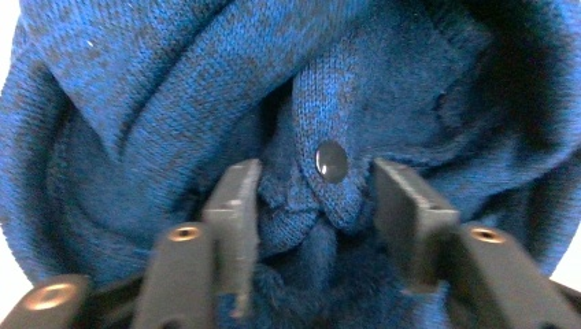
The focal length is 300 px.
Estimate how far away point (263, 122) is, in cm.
9.7
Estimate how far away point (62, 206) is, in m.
0.092
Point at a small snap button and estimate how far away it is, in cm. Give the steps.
Location: (332, 162)
Opposite edges: (315, 161), (347, 161)
Size in pixels = 347 - 315 = 32 px
Physical size ≈ 1.0 cm
Depth = focal length × physical size / size in pixels = 300 × 1.0 / 32 = 9.4 cm
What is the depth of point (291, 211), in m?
0.090
